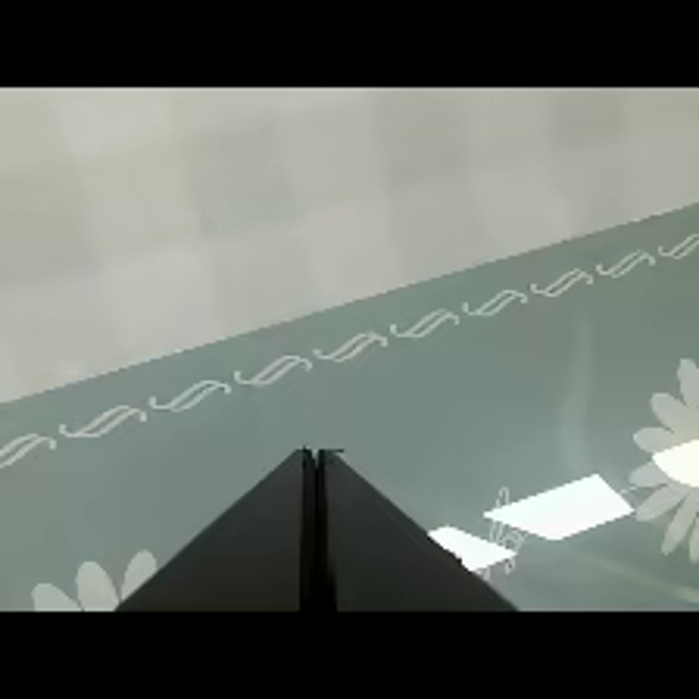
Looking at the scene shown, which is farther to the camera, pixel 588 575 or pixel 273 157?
pixel 588 575

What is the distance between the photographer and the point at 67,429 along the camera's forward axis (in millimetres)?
287

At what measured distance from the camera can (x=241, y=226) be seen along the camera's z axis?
0.961 ft

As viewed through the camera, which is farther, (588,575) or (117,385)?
(588,575)

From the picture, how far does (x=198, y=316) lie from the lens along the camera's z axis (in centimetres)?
29.5

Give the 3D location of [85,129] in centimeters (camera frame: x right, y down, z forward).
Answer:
(-8.5, -8.3, 26.7)

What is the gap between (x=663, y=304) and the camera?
368 millimetres

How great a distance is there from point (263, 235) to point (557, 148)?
13.9cm

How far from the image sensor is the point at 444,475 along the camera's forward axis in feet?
1.138

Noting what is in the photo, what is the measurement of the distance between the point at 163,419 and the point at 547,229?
0.618 feet

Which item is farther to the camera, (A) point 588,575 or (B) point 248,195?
(A) point 588,575

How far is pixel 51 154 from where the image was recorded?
265 millimetres

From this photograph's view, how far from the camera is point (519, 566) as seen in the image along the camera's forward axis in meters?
0.372

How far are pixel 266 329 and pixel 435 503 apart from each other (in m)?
0.117

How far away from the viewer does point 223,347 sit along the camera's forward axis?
0.987ft

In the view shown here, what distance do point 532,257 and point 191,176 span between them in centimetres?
15.6

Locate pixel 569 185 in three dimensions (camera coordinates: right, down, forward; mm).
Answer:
(110, -79, 337)

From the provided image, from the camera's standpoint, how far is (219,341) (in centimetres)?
30.0

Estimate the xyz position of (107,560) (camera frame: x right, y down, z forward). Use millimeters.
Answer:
(-88, 80, 302)

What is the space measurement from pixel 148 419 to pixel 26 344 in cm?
5.4

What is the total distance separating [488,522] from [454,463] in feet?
0.125
